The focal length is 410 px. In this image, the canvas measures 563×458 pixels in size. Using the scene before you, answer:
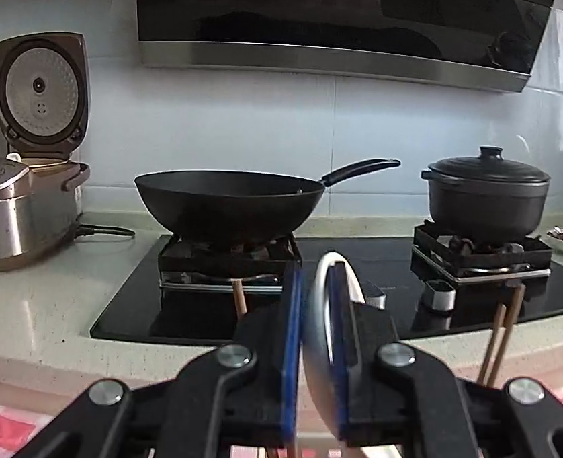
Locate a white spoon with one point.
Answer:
(322, 337)

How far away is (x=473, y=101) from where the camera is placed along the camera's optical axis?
951 mm

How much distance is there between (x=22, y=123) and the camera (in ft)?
2.624

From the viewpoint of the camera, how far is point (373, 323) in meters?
0.096

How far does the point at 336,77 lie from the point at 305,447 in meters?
0.835

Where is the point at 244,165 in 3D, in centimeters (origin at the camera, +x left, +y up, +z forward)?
(8.7, 14.4, 94.9)

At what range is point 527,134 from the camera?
3.234ft

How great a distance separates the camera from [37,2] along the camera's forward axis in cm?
80.6

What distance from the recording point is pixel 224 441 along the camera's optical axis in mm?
75

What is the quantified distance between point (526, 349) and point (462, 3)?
2.257ft

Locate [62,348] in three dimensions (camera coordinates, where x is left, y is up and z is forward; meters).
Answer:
(0.252, -0.143, 0.418)

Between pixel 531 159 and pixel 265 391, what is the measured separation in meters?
1.182

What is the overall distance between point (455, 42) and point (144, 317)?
801 mm

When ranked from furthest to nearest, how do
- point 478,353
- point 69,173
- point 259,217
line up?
point 69,173
point 259,217
point 478,353

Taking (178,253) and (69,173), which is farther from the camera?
(69,173)

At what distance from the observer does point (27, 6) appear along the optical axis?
0.806 metres

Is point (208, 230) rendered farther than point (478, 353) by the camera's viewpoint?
Yes

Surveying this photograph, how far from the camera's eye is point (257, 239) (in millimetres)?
620
